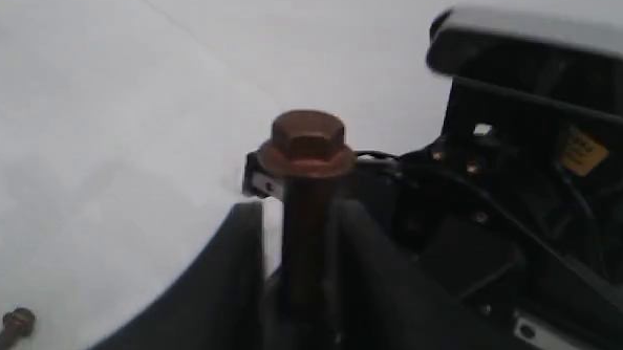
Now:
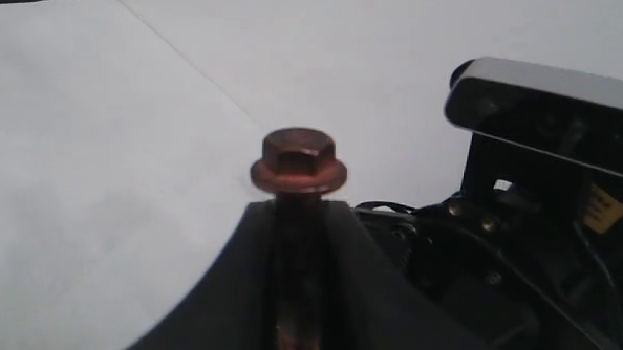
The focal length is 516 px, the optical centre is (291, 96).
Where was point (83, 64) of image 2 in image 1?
[40, 17]
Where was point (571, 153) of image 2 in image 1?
moved
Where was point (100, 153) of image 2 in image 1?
[66, 108]
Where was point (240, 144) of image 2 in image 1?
[214, 91]
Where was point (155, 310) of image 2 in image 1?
[137, 258]
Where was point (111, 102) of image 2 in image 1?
[74, 55]
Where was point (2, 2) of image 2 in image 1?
out of view
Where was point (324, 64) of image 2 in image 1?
[294, 4]
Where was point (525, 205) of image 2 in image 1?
moved
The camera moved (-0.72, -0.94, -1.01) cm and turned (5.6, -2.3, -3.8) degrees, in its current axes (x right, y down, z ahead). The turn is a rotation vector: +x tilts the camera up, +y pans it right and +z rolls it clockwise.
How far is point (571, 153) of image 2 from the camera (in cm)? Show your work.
Same point in image 1: it moved, so can't triangulate
Estimated depth ≈ 17.7 cm
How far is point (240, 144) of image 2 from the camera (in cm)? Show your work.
Same point in image 1: (214, 91)
Lens distortion: small
Without the rotation = (214, 91) rotated by (-5.6, 2.3, 3.8) degrees = (234, 137)
Shift in y = 137 - 144 = -7 px, too small to triangulate
Estimated depth ≈ 64.1 cm
